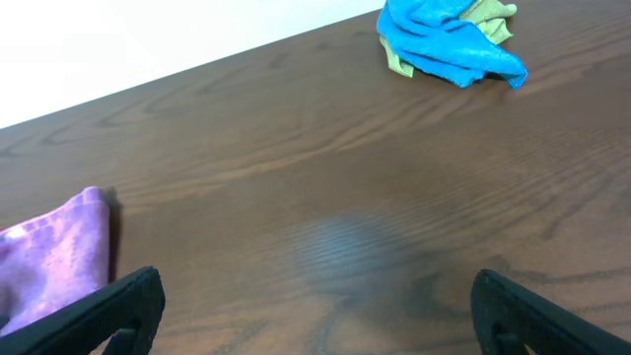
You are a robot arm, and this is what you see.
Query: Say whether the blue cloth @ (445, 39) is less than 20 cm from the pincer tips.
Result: no
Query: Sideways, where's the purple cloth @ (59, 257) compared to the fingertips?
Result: 27.8 cm left
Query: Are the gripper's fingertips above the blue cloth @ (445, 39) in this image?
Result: no
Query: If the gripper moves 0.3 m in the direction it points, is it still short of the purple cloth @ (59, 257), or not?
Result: no
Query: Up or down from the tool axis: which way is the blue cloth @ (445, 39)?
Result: up
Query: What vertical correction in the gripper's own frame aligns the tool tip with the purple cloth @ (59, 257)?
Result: 15.4 cm down
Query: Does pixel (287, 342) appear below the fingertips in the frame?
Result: yes
